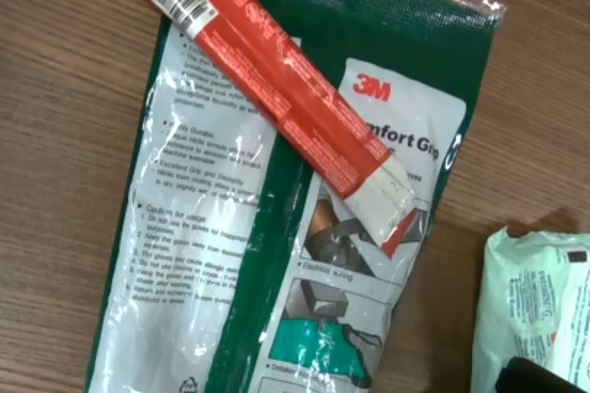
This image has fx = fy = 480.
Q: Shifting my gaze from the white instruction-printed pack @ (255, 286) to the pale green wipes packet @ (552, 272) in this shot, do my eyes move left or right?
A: right
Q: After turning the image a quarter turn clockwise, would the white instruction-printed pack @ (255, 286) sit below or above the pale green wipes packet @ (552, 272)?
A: above
